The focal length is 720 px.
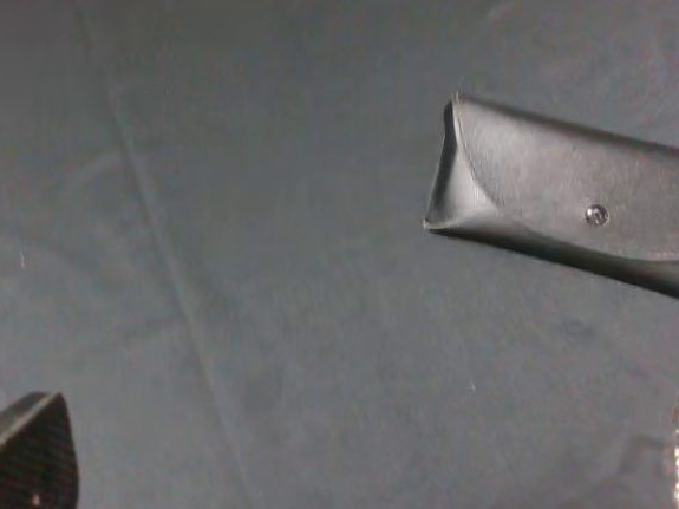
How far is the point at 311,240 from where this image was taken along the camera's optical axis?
403mm

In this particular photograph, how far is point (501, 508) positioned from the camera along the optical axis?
345 mm

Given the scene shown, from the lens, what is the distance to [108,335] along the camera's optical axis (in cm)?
39.7

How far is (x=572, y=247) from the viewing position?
361mm

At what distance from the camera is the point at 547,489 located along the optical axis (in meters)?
0.345

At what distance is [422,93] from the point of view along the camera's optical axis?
0.426 metres

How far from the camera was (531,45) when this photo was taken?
0.429 meters

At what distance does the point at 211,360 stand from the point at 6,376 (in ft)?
0.377

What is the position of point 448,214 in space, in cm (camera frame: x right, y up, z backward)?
(5.8, 2.1, -38.3)

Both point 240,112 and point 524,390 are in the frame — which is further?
point 240,112

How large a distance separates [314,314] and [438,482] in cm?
10.6

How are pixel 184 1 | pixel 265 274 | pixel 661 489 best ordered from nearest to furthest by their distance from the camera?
pixel 661 489, pixel 265 274, pixel 184 1

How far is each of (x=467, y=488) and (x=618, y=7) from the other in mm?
291

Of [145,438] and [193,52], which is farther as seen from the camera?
[193,52]

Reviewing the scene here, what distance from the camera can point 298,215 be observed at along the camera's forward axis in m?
0.409

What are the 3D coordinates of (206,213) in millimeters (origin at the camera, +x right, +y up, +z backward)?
(-77, 24, -416)

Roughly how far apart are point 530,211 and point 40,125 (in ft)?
0.988

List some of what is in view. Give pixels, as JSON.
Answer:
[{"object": "glasses case", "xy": [570, 197]}]
